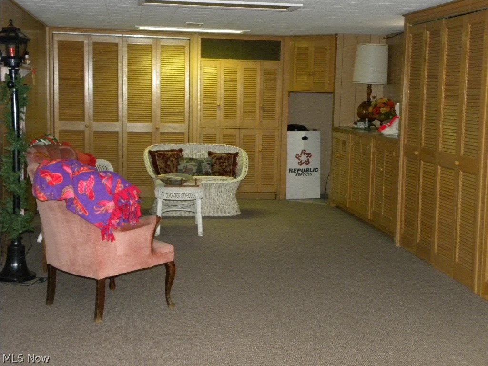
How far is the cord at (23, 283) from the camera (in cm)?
588.0
